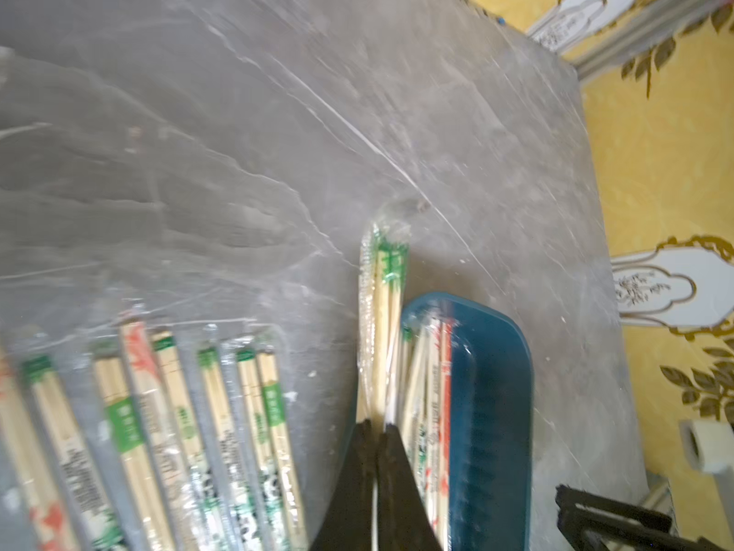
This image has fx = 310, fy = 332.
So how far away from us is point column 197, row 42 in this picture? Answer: Its depth is about 23.0 centimeters.
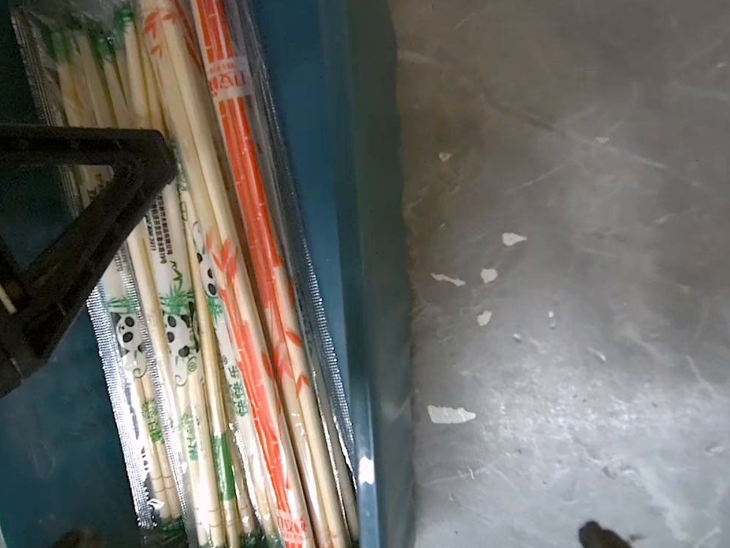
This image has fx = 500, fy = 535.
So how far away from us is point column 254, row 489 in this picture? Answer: Its depth is about 19.2 centimeters.
